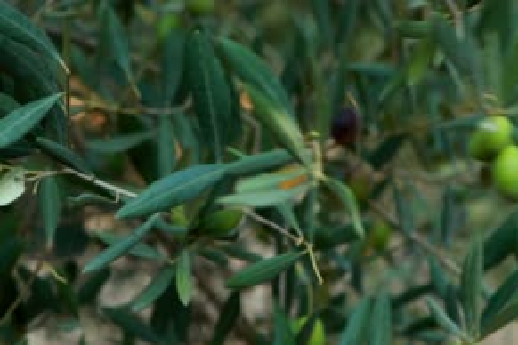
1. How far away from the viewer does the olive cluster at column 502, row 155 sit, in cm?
That's 81.1 cm.
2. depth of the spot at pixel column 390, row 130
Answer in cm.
Roughly 91.5 cm from the viewpoint.
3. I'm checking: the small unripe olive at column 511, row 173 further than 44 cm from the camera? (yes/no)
Yes
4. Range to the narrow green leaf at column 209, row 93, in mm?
Maybe 769 mm.
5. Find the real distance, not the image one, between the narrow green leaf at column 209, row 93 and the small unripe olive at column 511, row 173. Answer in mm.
Around 118 mm, point to point.
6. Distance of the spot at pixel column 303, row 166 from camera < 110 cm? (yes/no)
Yes
